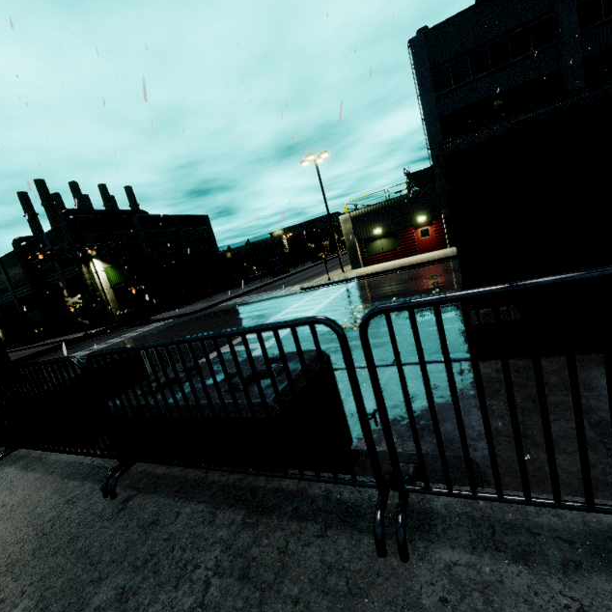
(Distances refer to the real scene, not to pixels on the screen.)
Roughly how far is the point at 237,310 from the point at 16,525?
22107 mm

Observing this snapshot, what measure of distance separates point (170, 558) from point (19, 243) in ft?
205

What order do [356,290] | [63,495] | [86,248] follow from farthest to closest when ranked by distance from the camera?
[86,248] > [356,290] > [63,495]

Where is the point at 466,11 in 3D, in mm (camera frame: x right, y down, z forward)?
(10520, -19273, 20153)

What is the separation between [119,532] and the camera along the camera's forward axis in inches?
71.3

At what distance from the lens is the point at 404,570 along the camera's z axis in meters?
1.20

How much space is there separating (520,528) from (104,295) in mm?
48399

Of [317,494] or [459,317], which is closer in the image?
[317,494]

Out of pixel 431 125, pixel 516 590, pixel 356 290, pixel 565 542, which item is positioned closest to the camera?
pixel 516 590

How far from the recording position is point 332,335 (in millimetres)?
10502

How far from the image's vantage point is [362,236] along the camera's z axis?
26.8 m

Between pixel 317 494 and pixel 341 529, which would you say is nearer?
pixel 341 529

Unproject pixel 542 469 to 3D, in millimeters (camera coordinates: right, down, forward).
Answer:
(2349, 1630, 3075)

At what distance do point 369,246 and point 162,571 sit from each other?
88.6 ft

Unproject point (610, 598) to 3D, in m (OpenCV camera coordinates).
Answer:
(0.95, 0.91, 0.96)

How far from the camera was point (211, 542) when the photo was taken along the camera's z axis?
1.56 metres

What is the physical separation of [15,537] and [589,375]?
6283 mm

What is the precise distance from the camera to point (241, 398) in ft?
6.96

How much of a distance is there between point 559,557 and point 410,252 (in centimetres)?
2623

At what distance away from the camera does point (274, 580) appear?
4.25 feet

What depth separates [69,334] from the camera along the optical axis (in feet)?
159

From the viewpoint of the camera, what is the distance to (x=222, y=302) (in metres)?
33.4

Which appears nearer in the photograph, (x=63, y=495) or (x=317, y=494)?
(x=317, y=494)
